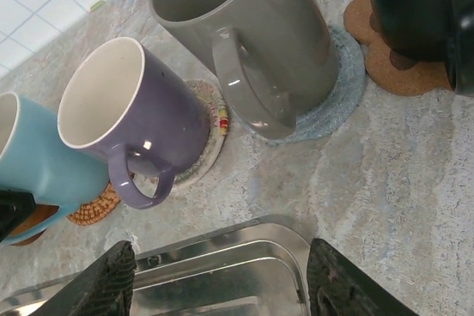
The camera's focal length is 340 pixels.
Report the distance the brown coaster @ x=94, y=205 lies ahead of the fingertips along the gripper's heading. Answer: 18.9 cm
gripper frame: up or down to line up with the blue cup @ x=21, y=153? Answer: down
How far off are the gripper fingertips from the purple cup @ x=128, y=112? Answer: 13.2 cm
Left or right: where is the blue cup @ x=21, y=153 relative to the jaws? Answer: left
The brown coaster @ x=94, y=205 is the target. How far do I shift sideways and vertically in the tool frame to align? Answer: left: 11.9 cm, down: 12.9 cm
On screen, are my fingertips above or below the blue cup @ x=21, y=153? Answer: below
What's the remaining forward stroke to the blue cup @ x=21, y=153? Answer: 14.4 cm
